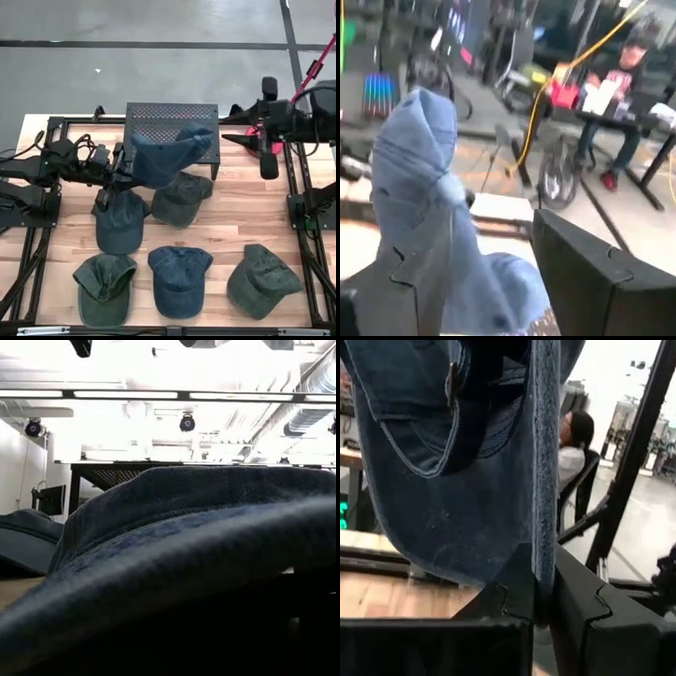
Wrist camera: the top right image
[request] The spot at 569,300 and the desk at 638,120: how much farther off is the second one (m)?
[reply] 2.40
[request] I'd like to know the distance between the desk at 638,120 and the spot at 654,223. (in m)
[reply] 0.95
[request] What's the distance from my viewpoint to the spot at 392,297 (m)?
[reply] 0.05
